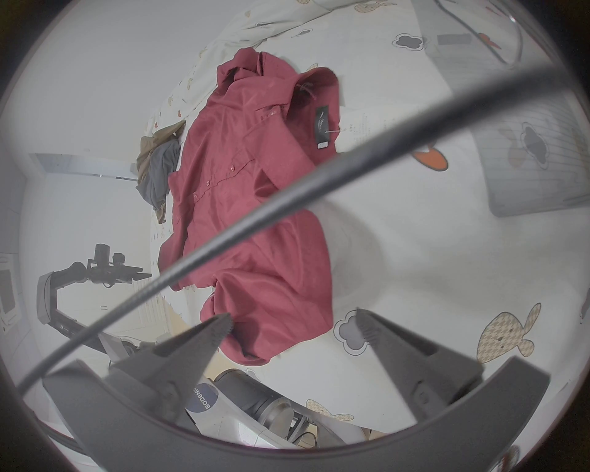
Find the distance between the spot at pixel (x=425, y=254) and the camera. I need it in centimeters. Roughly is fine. 11 cm or so.
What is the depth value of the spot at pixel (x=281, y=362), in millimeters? About 203 mm.
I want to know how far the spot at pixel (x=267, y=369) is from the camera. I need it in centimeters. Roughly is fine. About 22 cm from the camera.
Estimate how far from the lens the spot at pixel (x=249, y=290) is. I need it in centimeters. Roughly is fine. Maybe 19 cm.
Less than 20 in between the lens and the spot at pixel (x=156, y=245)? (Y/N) N
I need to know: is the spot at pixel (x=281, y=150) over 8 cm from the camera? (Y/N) Y
